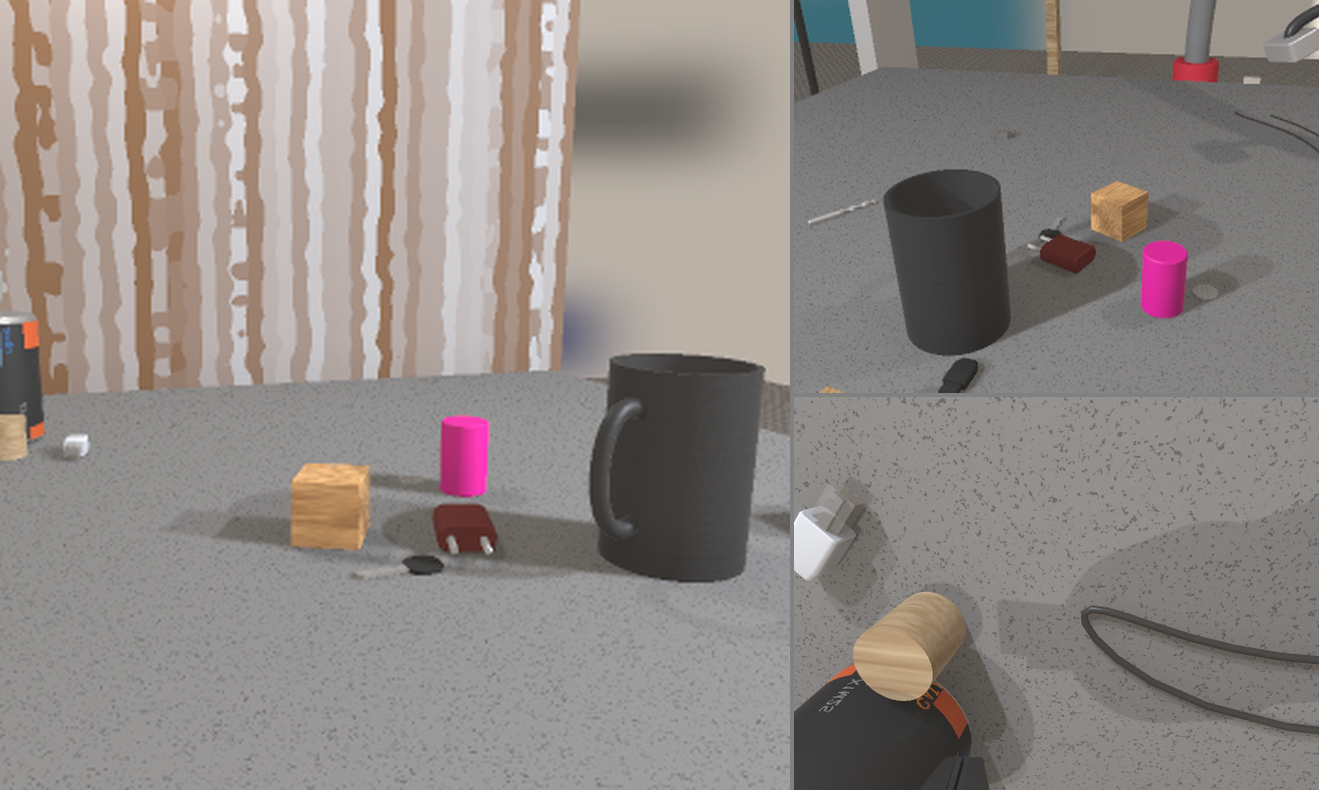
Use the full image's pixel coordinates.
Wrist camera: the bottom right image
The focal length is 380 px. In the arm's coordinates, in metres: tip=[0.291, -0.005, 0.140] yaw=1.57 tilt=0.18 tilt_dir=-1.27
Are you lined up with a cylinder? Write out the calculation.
Cylinder: at (910, 646)
Going straight down, the gripper lands at: (1008, 669)
Offset right in the picture ≈ -0.024 m
Offset up in the picture ≈ 0.028 m
Picture right, in the arm's axes = (cos(yaw), sin(yaw)) = (cos(1.57), sin(1.57)) = (0.001, 1.000)
Picture up, in the arm's axes = (-sin(yaw), cos(yaw)) = (-1.000, 0.001)
Move = offset right · picture right + offset up · picture up = -0.024 · (0.001, 1.000) + 0.028 · (-1.000, 0.001) = (-0.028, -0.024) m
Goal = tip + move = (0.291, -0.005) + (-0.028, -0.024) = (0.263, -0.029) m
Distance to move = √((-0.028)² + (-0.024)²) = 0.037 m
Lined up (within 0.02 m)? 0.037 ≥ 0.02, so no
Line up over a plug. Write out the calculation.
Plug: at (822, 532)
Going straight down, the gripper lands at: (1008, 669)
Offset right in the picture ≈ -0.063 m
Offset up in the picture ≈ 0.061 m
Picture right, in the arm's axes = (cos(yaw), sin(yaw)) = (cos(1.57), sin(1.57)) = (0.001, 1.000)
Picture up, in the arm's axes = (-sin(yaw), cos(yaw)) = (-1.000, 0.001)
Move = offset right · picture right + offset up · picture up = -0.063 · (0.001, 1.000) + 0.061 · (-1.000, 0.001) = (-0.061, -0.063) m
Goal = tip + move = (0.291, -0.005) + (-0.061, -0.063) = (0.230, -0.068) m
Distance to move = √((-0.061)² + (-0.063)²) = 0.088 m
Lined up before the move (within 0.02 m)? 0.088 ≥ 0.02, so no
